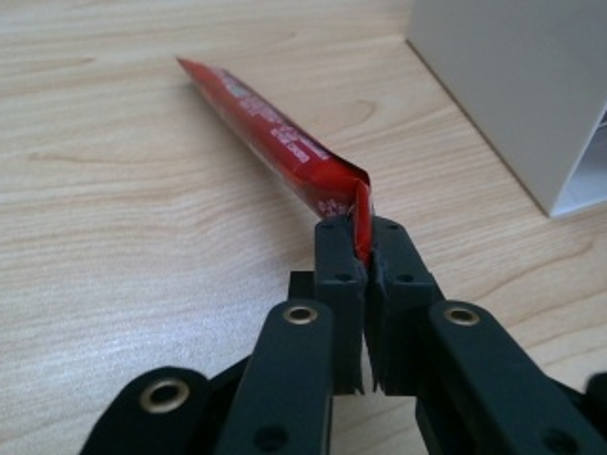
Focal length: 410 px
the spot at pixel (604, 181) distance from the spot at pixel (114, 194) (metres): 0.194
depth to the spot at pixel (279, 63) (metres): 0.200
the spot at pixel (114, 194) distance from viewpoint (metres): 0.149
the spot at pixel (169, 46) z distance from camera (metres): 0.201
less depth (the spot at pixel (279, 126) vs the spot at pixel (604, 181)): spot at pixel (279, 126)
